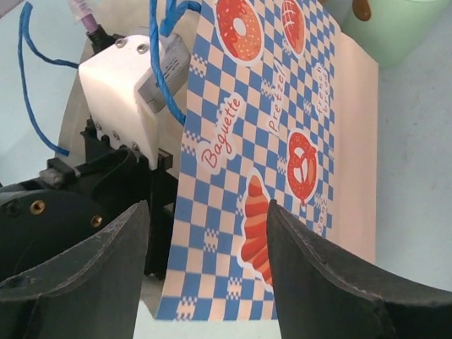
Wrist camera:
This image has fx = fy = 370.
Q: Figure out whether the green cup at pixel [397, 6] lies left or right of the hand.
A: right
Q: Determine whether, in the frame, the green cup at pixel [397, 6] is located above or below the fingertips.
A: above
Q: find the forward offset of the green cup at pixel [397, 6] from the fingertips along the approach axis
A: 32.7 centimeters
